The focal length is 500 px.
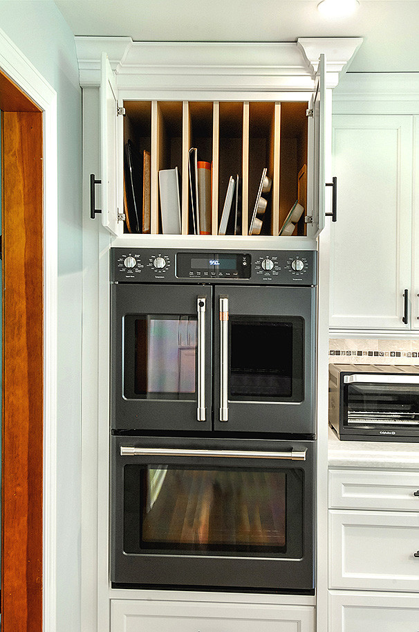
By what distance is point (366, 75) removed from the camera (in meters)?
2.04

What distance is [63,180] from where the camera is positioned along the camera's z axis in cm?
165

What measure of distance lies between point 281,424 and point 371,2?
1.39 m

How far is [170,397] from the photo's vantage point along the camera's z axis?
1824 millimetres

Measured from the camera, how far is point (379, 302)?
209cm

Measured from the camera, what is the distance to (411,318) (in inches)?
81.8

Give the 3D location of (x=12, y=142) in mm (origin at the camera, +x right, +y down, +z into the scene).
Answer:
(-566, -498, 1446)

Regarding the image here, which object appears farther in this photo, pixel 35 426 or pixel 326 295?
pixel 326 295

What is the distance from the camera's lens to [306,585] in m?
1.82

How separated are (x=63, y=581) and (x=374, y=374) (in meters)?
1.32

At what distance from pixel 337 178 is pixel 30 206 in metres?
1.24

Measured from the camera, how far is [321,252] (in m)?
1.83

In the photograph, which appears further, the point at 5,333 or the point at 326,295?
the point at 326,295

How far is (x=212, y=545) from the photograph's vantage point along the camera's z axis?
1842 millimetres

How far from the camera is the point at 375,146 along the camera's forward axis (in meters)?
2.07

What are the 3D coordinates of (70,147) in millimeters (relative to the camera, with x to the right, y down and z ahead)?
(-475, -576, 1728)

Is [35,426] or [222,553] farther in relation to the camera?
[222,553]

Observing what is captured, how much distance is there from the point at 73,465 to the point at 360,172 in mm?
1591

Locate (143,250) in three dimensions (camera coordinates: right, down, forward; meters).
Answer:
(-0.24, -0.24, 1.82)

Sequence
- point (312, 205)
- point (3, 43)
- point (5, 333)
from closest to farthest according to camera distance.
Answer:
point (3, 43) → point (5, 333) → point (312, 205)

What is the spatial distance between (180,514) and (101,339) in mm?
701

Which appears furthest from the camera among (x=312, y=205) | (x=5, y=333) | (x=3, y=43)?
(x=312, y=205)

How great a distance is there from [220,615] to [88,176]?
1.67m
